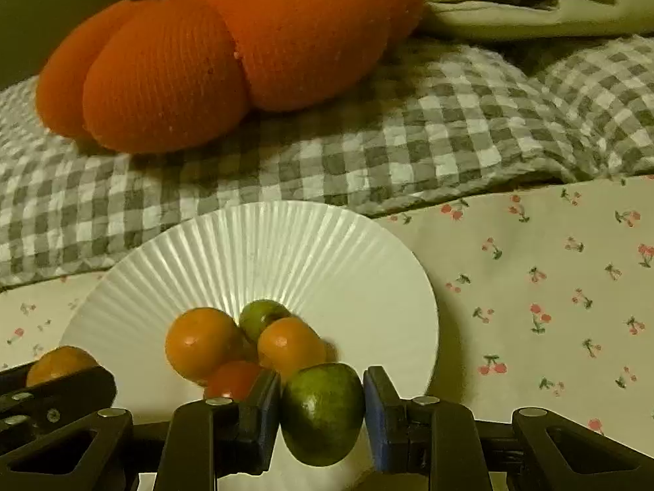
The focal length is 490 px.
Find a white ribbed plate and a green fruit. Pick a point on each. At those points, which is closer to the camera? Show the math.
White ribbed plate: at (336, 268), depth ~ 27.8 cm
Green fruit: at (322, 402), depth ~ 12.3 cm
Depths: 12.3 < 27.8
Answer: green fruit
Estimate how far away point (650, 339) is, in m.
0.221
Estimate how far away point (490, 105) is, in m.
0.348
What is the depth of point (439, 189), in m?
0.316
